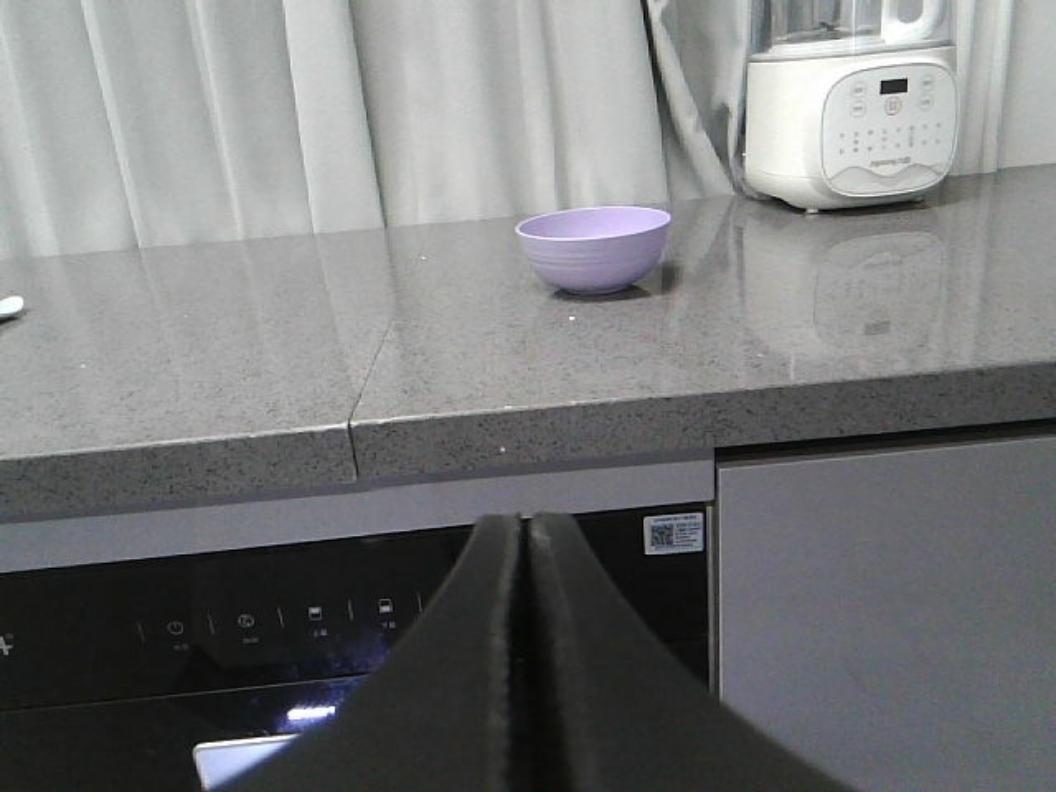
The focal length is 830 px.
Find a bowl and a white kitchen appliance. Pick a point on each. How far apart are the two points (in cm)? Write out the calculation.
Bowl: pixel (588, 251), depth: about 66.5 cm
White kitchen appliance: pixel (852, 83), depth: about 85.8 cm
Offset in the image plane: about 34.7 cm
Depth offset = 85.8 - 66.5 = 19.3 cm
Total distance = sqrt(offset in the image plane^2 + depth offset^2) = sqrt(34.7^2 + 19.3^2) = 39.7 cm
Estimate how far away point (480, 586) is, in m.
0.094
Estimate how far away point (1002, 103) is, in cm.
107.7
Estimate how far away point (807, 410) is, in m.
0.510
